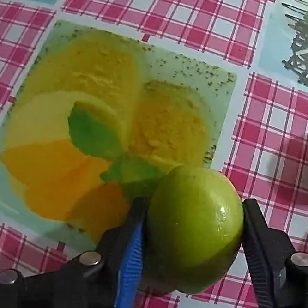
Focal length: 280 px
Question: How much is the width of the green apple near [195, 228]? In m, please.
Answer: 0.035 m.

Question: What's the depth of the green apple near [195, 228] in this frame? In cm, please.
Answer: 9.1 cm.

